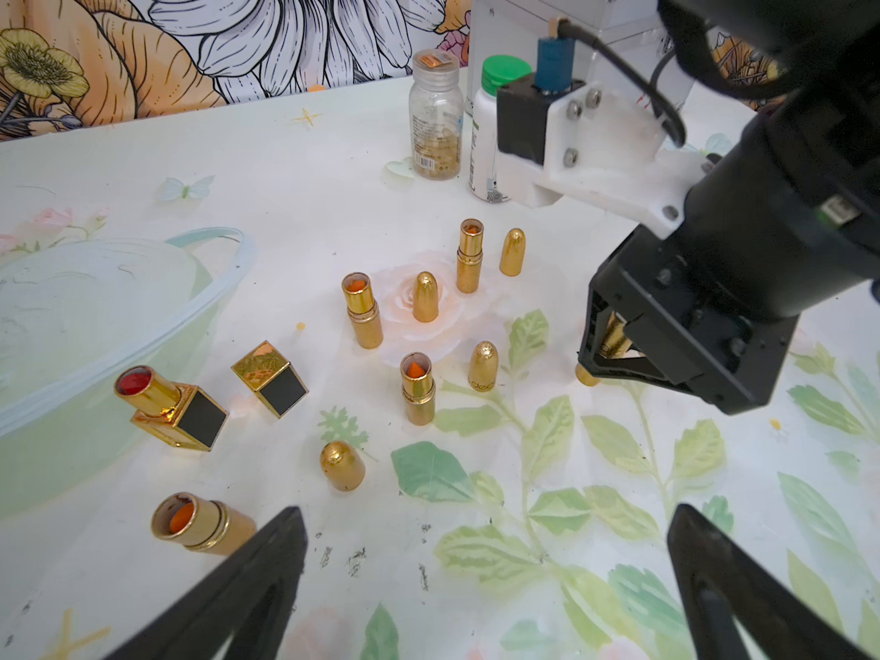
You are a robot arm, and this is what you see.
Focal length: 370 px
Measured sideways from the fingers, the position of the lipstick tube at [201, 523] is 123 mm left.
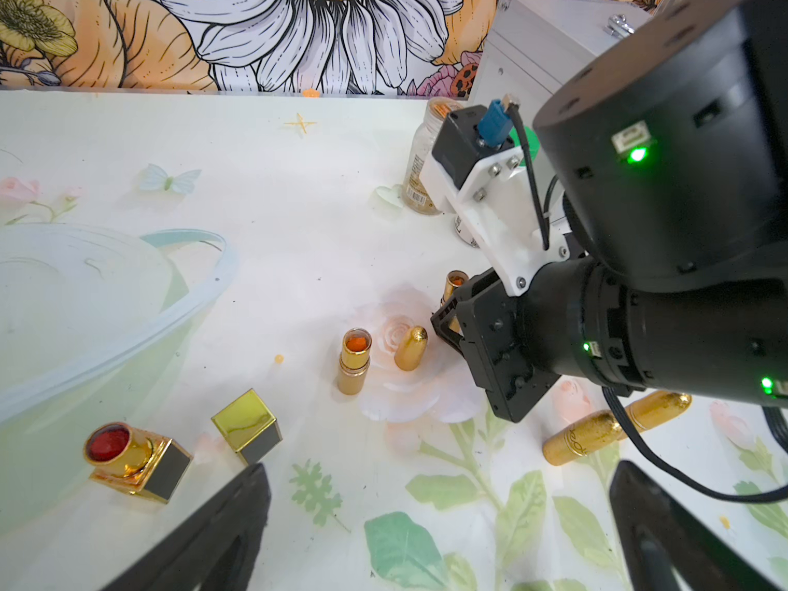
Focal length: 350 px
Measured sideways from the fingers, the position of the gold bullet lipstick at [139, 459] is 137 mm left.
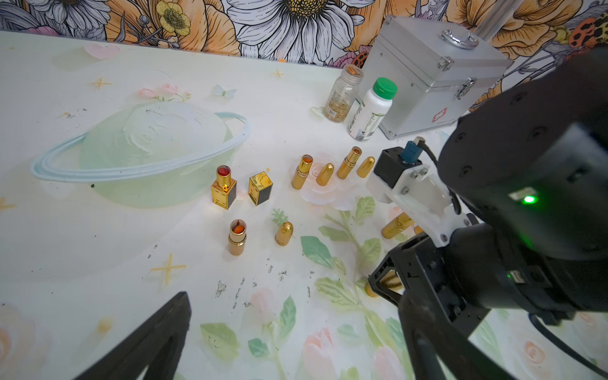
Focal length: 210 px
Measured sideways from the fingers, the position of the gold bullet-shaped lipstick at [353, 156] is 87 mm right.
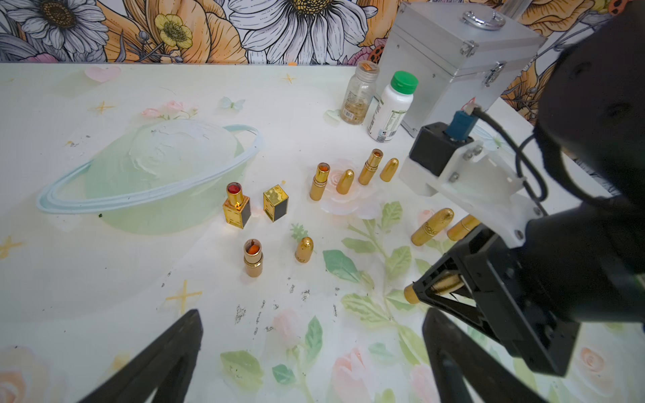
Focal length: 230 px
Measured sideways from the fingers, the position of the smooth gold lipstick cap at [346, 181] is 44 mm right.
